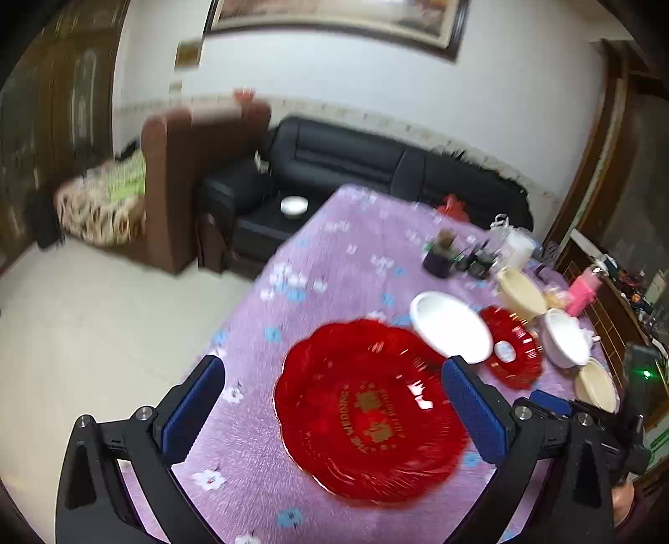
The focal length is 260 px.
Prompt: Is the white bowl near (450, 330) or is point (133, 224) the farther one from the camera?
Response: point (133, 224)

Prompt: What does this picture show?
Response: A gripper is held over a table covered with a purple flowered cloth and set with red dishes and pale bowls, in a room with a black sofa.

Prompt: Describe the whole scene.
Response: A table with a purple flowered cloth stands in a room with a pale floor, holding red dishes, white and cream bowls, and small items such as a pink bottle. Behind it are a black sofa and a brown upholstered piece of furniture against a white wall with a framed picture. Black gripper jaws with blue pads reach in from the bottom of the view.

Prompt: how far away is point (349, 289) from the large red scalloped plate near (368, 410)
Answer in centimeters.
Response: approx. 19.4 cm

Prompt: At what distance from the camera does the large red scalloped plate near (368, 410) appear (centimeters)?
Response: approx. 24.8 cm

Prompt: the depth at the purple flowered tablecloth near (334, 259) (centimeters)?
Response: approx. 44.6 cm

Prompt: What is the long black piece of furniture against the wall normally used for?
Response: Sitting or lounging

